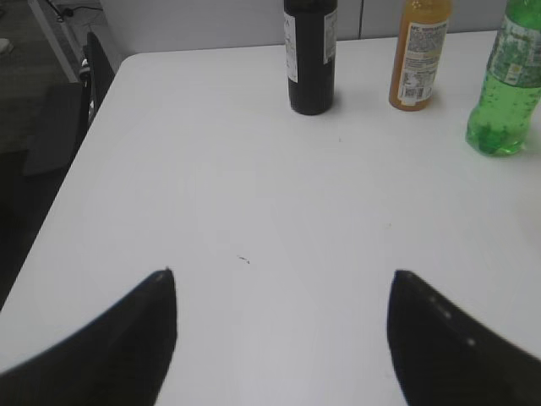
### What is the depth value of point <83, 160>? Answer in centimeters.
Maybe 50.9 centimeters.

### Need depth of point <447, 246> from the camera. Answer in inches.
Roughly 15.1 inches from the viewpoint.

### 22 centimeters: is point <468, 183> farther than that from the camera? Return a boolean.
True

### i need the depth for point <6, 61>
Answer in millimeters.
It's about 2027 millimeters away.

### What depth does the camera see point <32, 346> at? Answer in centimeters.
Point <32, 346> sits about 35.4 centimeters away.

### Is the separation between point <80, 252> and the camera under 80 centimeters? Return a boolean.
True

